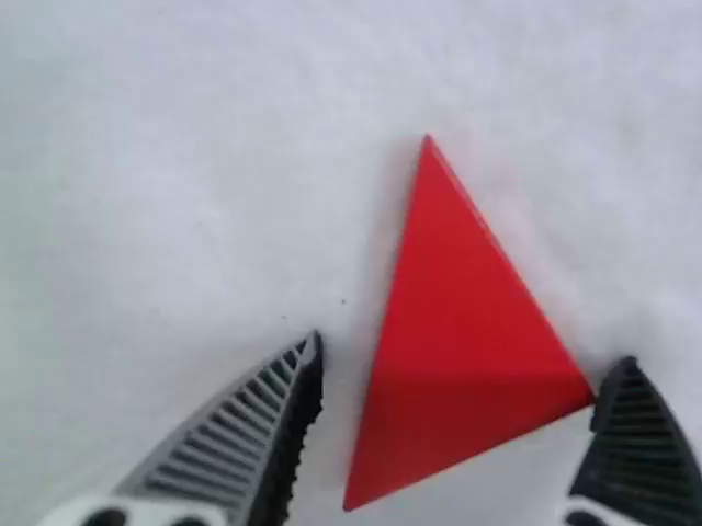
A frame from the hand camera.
Query: What is the range offset of the spot at column 70, row 391 behind the spot at column 690, row 129? Give it in centimetres.
Result: About 2.5cm
Query: If I drew a straight line from the spot at column 366, row 296 to the red triangle at column 460, row 340, how long would it be? Give it in centimetres.
Result: About 2.4cm
Query: is the red triangle at column 460, row 340 closer than 20cm to the camera
(yes/no)
Result: Yes
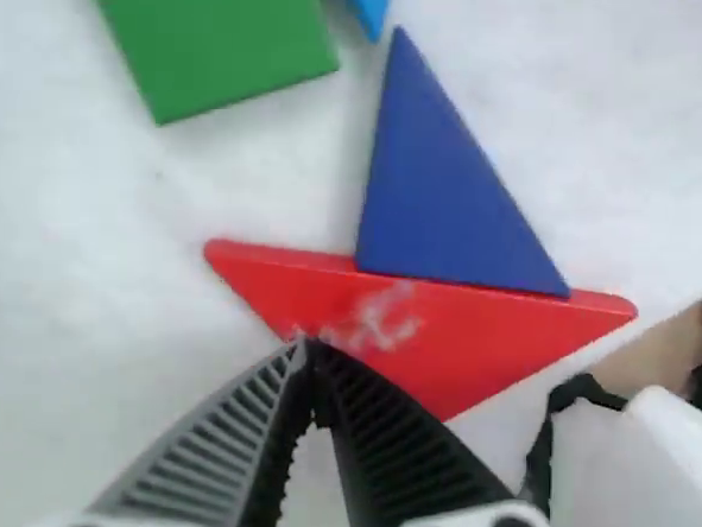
Query: What is the range offset of the spot at column 650, row 368 behind the dark blue triangle at column 441, row 203? Give it in centimetres.
Result: About 3.2cm
Query: If I drew a straight line from the dark blue triangle at column 441, row 203 to the red triangle at column 441, row 334, how long would it be? Give it in centimetres.
Result: About 3.1cm
Query: is the red triangle at column 441, row 334 closer than 5.2cm to the camera
(yes/no)
Result: No
